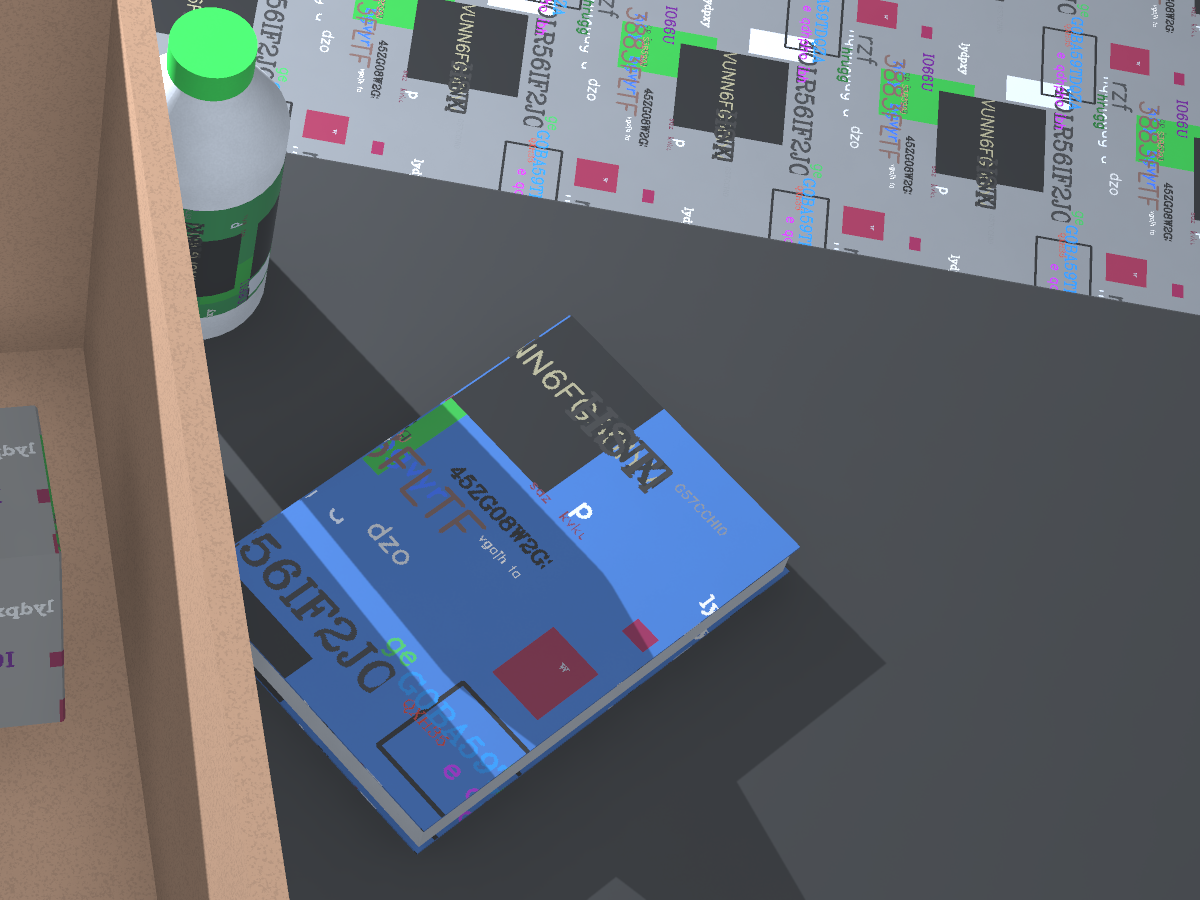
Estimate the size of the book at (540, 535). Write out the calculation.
Real span ≈ 18.1 cm
Opposite edges: (296, 721), (682, 428)
Span in the image = sqrt((682 - 296)^2 + (721 - 428)^2) = 485 px
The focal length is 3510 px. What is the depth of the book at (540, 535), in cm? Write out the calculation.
Distance from the camera = focal length * real span / span in the image = 3510 * 18.1 / 485 = 131.0 cm
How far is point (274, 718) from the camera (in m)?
1.215
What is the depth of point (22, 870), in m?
1.167
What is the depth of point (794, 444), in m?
1.310
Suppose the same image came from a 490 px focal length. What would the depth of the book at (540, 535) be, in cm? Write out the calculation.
Distance from the camera = focal length * real span / span in the image = 490 * 18.1 / 485 = 18.3 cm
